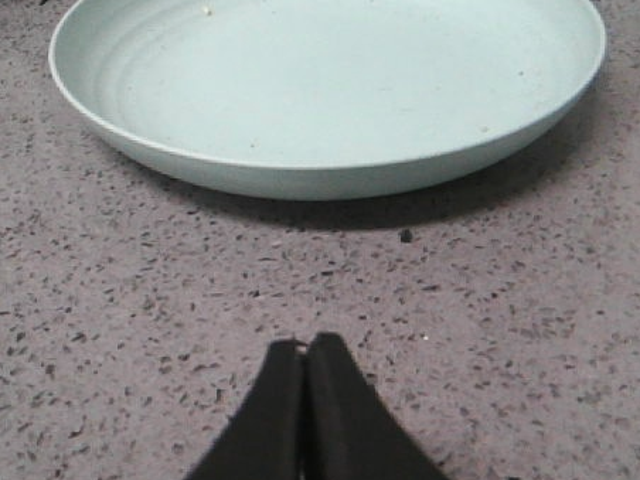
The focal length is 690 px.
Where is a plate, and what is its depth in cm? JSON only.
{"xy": [327, 61], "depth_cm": 28.7}
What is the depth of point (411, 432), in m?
0.154
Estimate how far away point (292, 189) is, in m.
0.195
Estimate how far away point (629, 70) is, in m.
0.281
